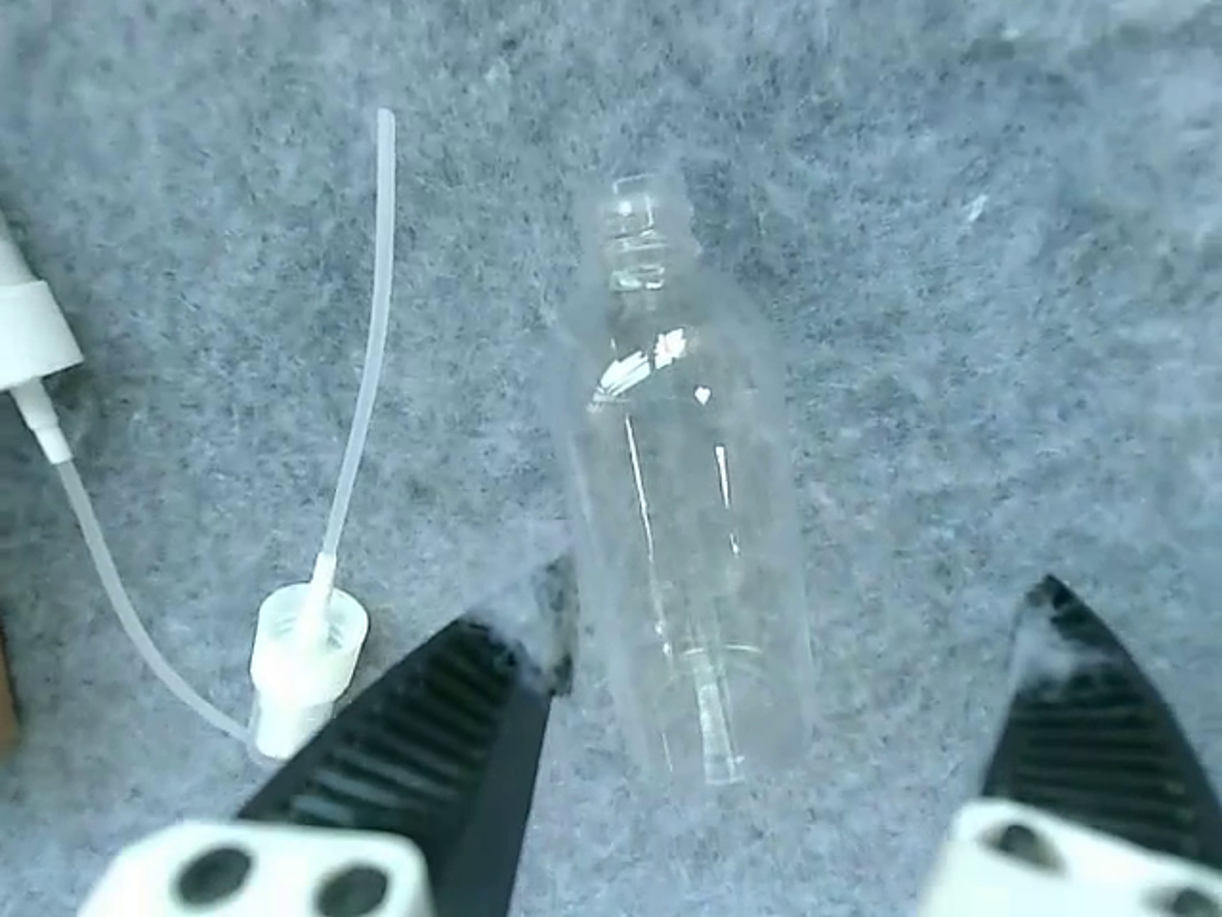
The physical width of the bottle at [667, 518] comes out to 4.7 cm.
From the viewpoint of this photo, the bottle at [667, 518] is 18.5 cm away.
